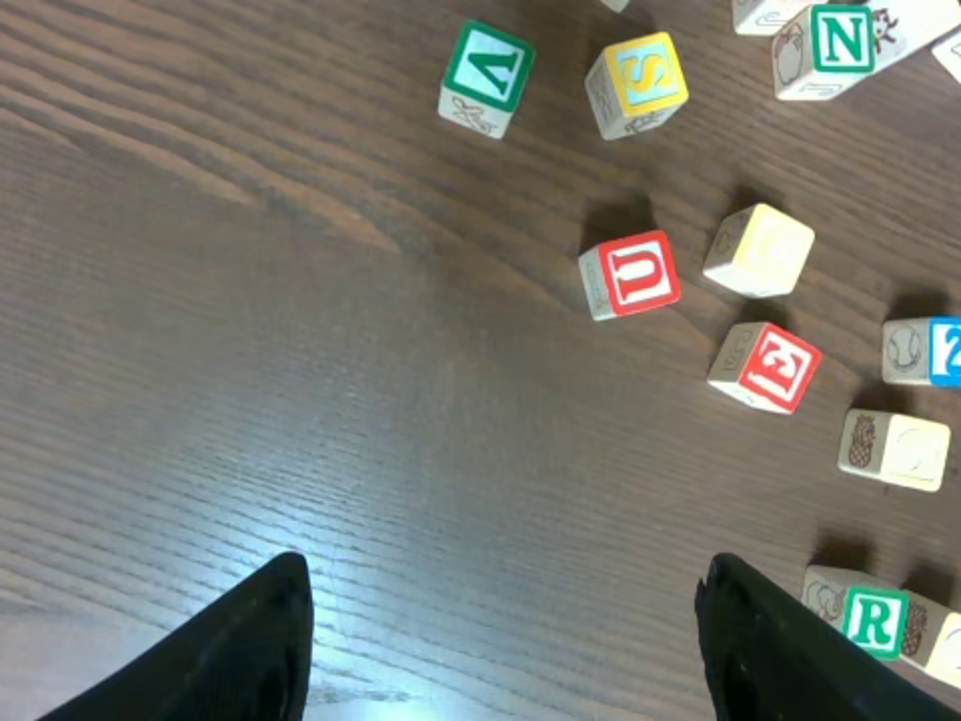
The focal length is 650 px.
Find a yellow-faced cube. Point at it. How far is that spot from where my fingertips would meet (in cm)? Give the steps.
Where the fingertips would meet: pixel (495, 592), depth ≈ 9.5 cm
Yellow-faced cube: pixel (757, 259), depth ≈ 27.1 cm
Forward = object depth - fingertip depth = 27.1 - 9.5 = 17.6 cm
Right of the fingertips ≈ 10.8 cm
Down from the fingertips ≈ -7.6 cm
Distance = sqrt(forward^2 + right^2 + down^2) = sqrt(17.6^2 + 10.8^2 + (-7.6)^2) = 22.0 cm
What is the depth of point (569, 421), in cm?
29.1
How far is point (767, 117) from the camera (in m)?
0.304
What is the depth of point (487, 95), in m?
0.254
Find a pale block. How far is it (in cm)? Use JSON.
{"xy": [823, 43], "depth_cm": 27.5}
